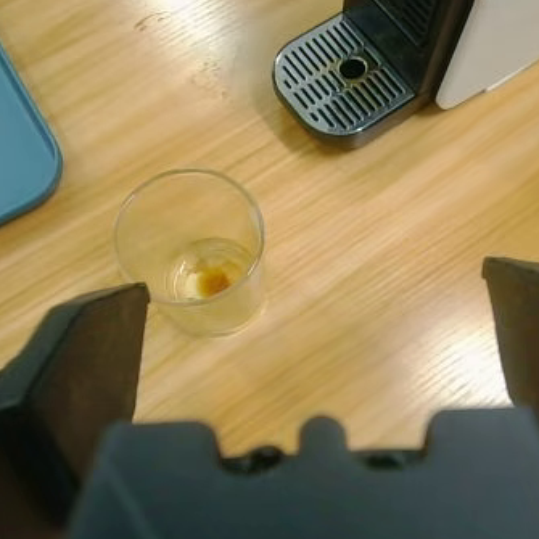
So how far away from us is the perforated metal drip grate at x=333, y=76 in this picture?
Approx. 0.324 m

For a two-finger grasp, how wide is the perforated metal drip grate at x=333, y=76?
Approx. 0.072 m

